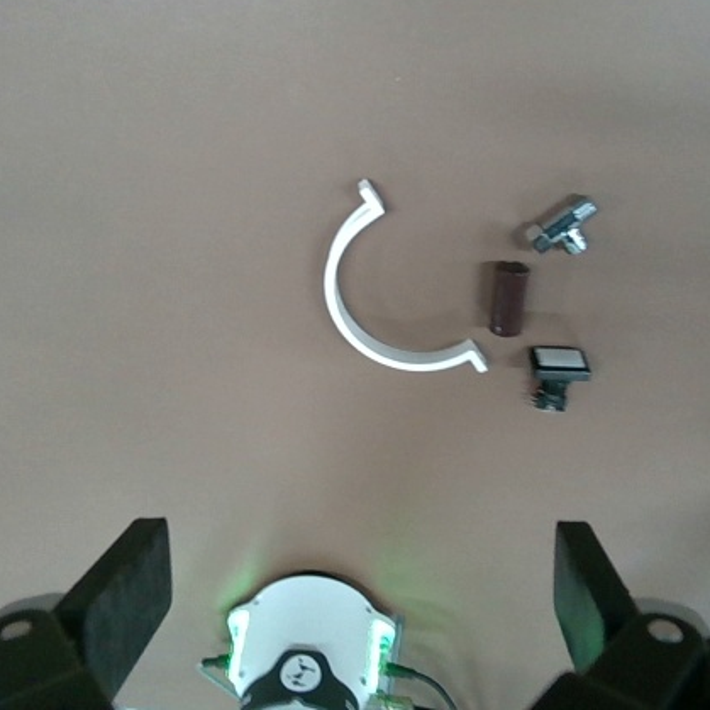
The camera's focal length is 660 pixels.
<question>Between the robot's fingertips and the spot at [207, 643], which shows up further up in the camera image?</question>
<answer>The robot's fingertips are further up in the camera image.</answer>
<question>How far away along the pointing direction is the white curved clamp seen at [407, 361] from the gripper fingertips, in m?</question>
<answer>The white curved clamp seen at [407, 361] is 0.429 m ahead.</answer>
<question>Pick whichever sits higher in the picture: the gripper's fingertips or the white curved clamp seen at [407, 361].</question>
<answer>In the picture, the white curved clamp seen at [407, 361] appears higher than the gripper's fingertips.</answer>
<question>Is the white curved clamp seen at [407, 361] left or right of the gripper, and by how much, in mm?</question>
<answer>From here, 13 mm right.</answer>
